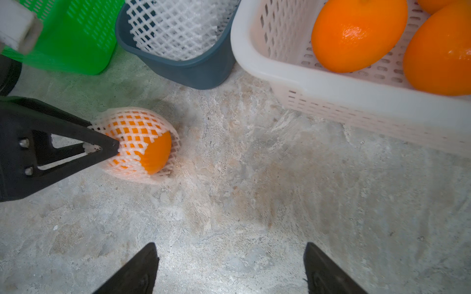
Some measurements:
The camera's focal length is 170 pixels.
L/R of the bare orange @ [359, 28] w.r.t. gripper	right
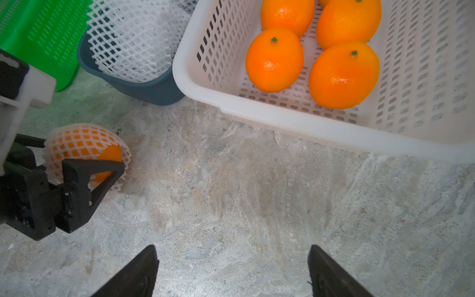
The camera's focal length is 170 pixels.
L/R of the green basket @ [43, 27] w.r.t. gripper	left
